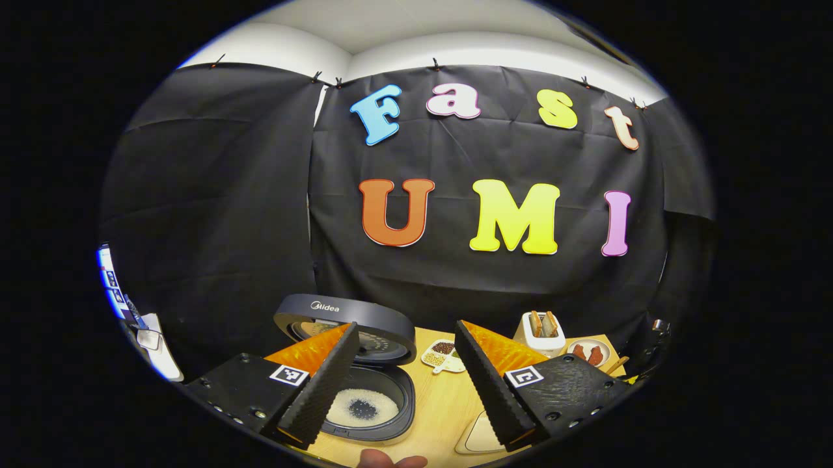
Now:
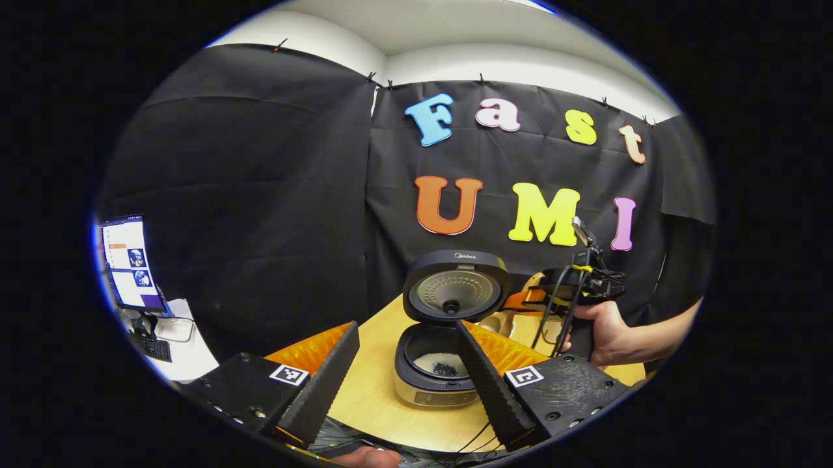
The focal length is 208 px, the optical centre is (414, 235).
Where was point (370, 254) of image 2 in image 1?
[321, 268]
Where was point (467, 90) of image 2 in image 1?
[418, 78]
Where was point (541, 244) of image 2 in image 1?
[512, 253]
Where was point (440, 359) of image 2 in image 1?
[361, 395]
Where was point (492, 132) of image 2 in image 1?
[447, 122]
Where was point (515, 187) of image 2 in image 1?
[476, 185]
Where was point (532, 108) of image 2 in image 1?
[496, 90]
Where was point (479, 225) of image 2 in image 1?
[434, 233]
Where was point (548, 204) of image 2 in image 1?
[518, 204]
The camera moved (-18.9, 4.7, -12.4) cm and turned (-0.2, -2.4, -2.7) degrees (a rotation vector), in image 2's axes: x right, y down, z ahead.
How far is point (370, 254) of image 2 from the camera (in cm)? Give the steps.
Match in image 1: (321, 268)
Lens distortion: too large to triangulate
Depth ≈ 106.6 cm
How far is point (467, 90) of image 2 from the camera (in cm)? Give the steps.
Match in image 1: (418, 78)
Lens distortion: too large to triangulate
Depth ≈ 82.1 cm
